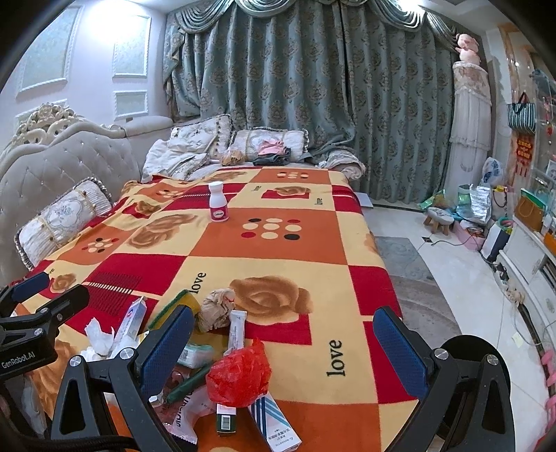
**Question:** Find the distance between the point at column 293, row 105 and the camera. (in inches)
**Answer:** 61.9in

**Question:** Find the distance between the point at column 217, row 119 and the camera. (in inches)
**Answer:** 68.4in

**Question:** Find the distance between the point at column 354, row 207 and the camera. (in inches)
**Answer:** 25.7in

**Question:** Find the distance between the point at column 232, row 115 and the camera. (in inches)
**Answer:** 68.3in

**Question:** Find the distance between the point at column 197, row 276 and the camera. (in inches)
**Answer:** 15.4in

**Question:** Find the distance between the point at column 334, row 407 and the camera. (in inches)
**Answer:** 7.6in

